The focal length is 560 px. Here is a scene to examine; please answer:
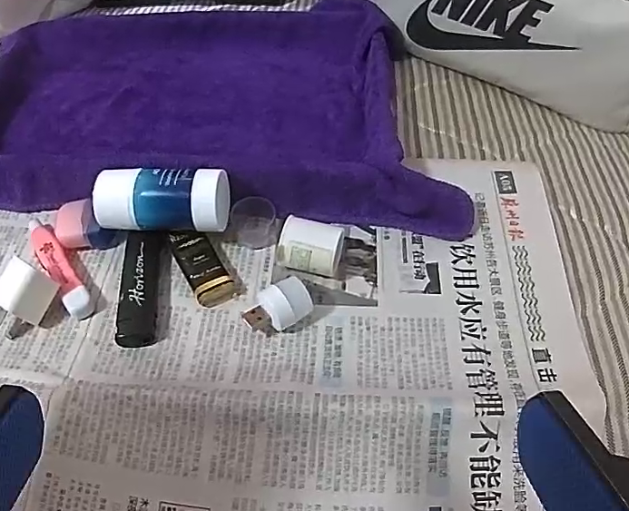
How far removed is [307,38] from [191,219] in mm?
234

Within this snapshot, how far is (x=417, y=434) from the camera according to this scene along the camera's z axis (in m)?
0.248

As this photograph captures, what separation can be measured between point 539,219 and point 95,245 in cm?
27.9

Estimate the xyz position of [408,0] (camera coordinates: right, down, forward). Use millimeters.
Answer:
(81, -211, 427)

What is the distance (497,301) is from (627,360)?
86 millimetres

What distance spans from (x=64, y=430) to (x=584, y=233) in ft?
1.085

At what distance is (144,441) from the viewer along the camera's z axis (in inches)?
9.60

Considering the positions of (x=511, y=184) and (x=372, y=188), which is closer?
(x=372, y=188)

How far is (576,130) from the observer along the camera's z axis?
1.376 ft

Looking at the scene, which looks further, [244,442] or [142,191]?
[142,191]

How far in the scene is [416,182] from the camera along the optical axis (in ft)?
1.039

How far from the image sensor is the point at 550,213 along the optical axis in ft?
1.121

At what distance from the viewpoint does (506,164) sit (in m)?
0.370

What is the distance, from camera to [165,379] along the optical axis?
0.887 ft

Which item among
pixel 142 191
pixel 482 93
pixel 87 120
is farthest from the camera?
pixel 482 93

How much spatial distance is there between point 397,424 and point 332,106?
0.833 ft

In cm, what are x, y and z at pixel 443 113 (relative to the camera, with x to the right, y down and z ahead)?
(10.2, -11.0, 42.1)

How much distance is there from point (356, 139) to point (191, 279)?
16.1 centimetres

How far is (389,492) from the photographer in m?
0.236

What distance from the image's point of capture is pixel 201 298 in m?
0.299

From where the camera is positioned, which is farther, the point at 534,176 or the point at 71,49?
the point at 71,49

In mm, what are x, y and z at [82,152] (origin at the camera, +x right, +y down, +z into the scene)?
(-171, -75, 382)

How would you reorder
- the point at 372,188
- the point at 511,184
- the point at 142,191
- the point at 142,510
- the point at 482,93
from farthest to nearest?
the point at 482,93, the point at 511,184, the point at 372,188, the point at 142,191, the point at 142,510
